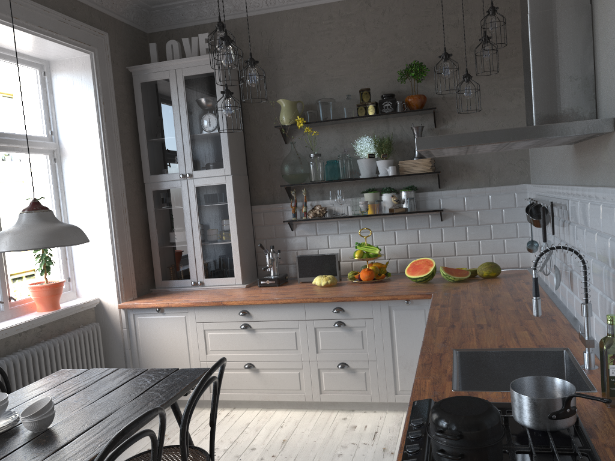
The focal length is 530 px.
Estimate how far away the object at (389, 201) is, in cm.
438.0
